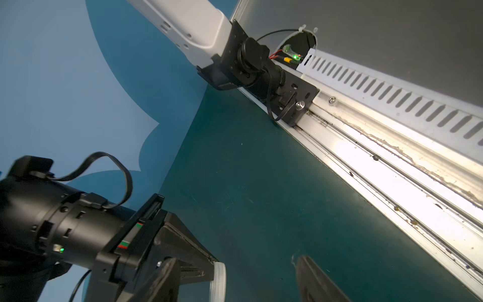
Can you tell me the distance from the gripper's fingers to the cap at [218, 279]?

Around 85 mm

